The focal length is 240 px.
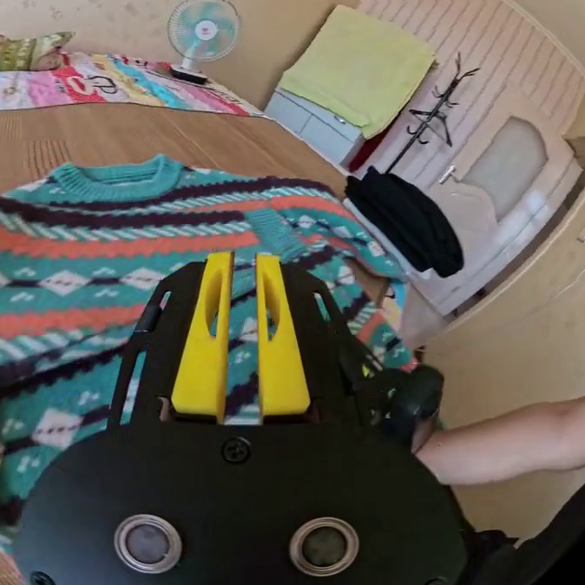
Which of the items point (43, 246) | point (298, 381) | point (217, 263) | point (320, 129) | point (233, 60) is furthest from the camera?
point (320, 129)

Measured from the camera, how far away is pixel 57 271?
180mm

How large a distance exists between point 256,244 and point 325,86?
6.307ft

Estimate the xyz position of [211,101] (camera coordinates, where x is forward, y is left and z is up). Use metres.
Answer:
(0.789, 0.317, 0.802)

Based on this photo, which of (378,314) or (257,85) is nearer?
(378,314)

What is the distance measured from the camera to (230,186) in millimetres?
463

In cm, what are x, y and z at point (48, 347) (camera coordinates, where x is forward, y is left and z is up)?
(14.2, 20.9, -5.9)

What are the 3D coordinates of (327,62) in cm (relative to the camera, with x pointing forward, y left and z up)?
(141.6, -38.1, 181.7)

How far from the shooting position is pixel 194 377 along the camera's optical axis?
6.8 centimetres

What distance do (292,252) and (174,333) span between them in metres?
0.352

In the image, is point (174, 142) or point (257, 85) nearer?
point (174, 142)

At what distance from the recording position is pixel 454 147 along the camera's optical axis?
1625 millimetres

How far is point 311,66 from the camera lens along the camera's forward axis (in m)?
1.461

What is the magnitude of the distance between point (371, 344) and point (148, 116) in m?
0.788

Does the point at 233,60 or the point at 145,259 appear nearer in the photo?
the point at 145,259

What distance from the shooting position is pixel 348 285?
0.460 m

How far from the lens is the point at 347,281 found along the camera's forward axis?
0.463 m

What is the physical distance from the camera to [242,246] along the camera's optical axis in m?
0.366

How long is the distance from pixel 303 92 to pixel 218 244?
1953mm

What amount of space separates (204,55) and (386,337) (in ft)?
4.883

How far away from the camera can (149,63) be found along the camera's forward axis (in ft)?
2.582

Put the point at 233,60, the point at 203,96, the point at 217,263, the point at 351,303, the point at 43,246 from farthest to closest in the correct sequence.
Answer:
the point at 233,60
the point at 203,96
the point at 351,303
the point at 43,246
the point at 217,263

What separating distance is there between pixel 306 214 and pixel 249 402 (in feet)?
1.287
